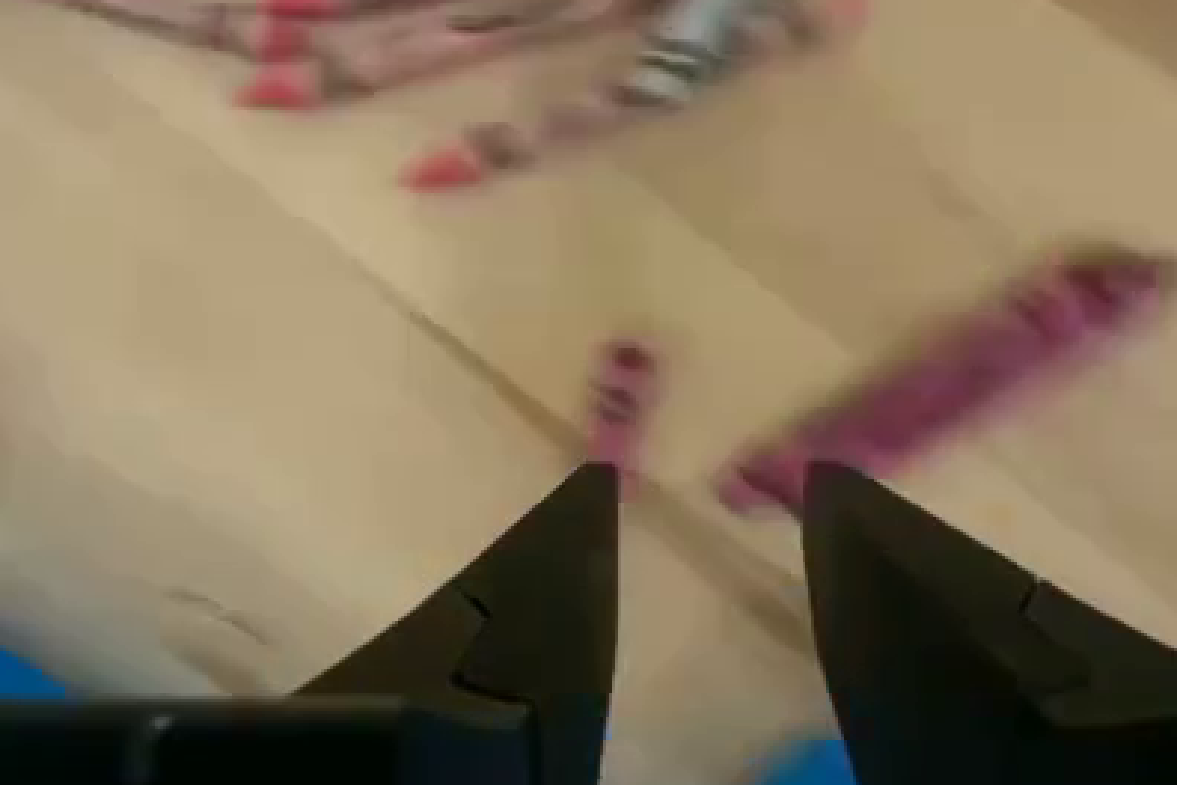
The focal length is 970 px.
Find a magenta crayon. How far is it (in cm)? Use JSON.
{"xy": [1083, 304], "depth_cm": 18.6}
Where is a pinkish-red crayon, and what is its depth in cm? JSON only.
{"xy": [144, 1], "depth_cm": 18.8}
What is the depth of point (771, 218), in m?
0.189
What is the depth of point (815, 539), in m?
0.102
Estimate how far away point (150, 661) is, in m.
0.205
